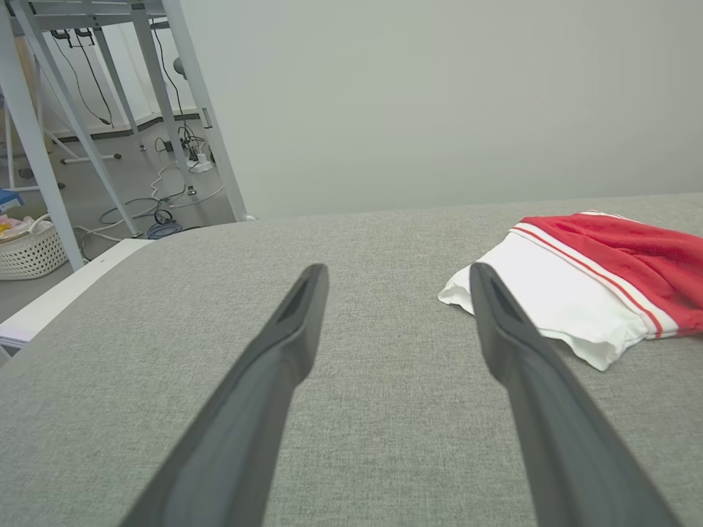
Depth of the point at (437,116) from the viewer? (Unit: millimetres)
581 mm

Which object lies further away from the lens, the point at (448,263) or the point at (476,432)?
the point at (448,263)

Which is nearer to the camera, would you say: the point at (400,304) or the point at (73,206)?
the point at (400,304)

How far does the point at (160,197) sit from the point at (73,206)? (Unit: millimetres)
393 mm

